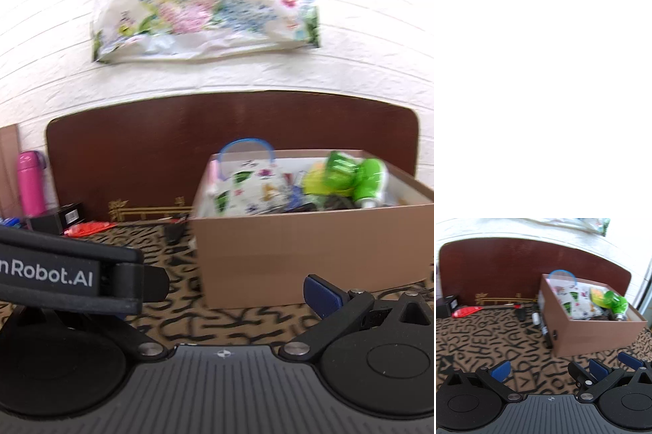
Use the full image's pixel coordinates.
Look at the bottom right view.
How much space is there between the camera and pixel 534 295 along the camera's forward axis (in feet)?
1.521

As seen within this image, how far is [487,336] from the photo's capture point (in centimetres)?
30.0

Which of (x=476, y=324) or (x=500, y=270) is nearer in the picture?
(x=476, y=324)

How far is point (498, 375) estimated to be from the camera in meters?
0.104

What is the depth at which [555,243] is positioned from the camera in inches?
14.05

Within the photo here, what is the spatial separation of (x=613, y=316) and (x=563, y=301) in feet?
0.539

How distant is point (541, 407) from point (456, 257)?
476 mm

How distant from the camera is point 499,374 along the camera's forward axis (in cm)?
10.6

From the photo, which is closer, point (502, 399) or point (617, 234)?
point (502, 399)

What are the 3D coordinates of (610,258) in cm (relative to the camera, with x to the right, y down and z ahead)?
(30.4, -31.8, 45.7)

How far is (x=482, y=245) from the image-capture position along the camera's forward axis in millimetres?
305

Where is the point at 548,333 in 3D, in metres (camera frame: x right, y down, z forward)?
(0.013, 0.022, 0.339)

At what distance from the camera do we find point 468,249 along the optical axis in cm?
29.6

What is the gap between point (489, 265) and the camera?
355 millimetres

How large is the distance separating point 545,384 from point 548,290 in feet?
0.790

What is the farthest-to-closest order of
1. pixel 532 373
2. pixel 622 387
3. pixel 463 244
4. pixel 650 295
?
pixel 650 295
pixel 463 244
pixel 532 373
pixel 622 387
